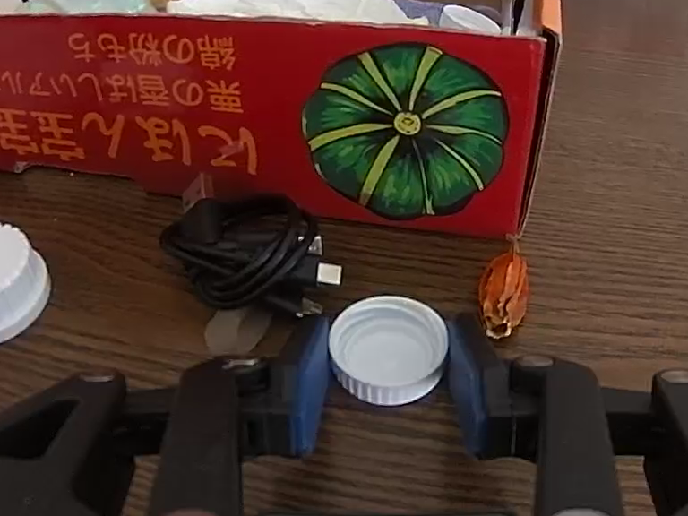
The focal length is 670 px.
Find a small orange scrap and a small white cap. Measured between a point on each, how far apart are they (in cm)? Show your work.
Small orange scrap: pixel (503, 289), depth: about 17.7 cm
Small white cap: pixel (384, 342), depth: about 14.9 cm
Offset in the image plane: about 3.3 cm
Depth offset = 17.7 - 14.9 = 2.8 cm
Total distance = sqrt(offset in the image plane^2 + depth offset^2) = sqrt(3.3^2 + 2.8^2) = 4.3 cm
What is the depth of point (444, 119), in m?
0.185
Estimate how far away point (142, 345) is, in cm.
17.4
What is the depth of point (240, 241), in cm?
18.4
